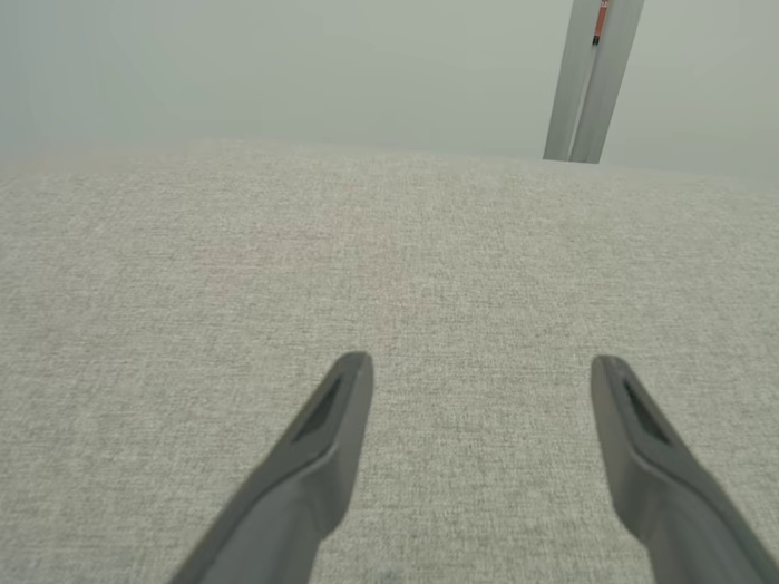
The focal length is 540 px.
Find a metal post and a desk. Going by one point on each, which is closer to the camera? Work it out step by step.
Metal post: pixel (593, 60), depth ≈ 62.5 cm
Desk: pixel (86, 350), depth ≈ 19.5 cm
Comparison: 19.5 < 62.5
Closer: desk
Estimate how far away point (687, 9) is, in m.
0.593
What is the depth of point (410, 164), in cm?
35.0
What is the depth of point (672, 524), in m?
0.073
